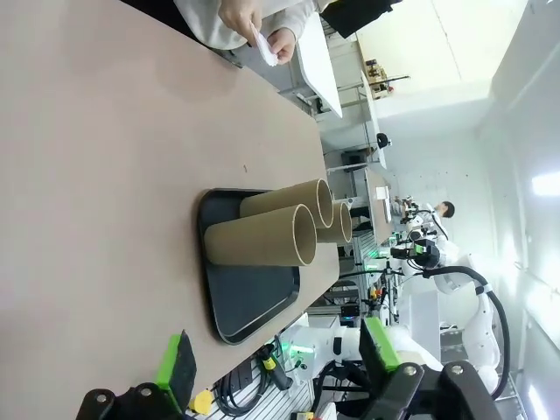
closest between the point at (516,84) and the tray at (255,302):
the tray at (255,302)
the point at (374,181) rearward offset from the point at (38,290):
2.28 m
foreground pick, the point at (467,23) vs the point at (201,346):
the point at (201,346)
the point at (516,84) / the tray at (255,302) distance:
4.12 m
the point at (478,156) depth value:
4.71 m
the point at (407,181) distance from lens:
5.26 m
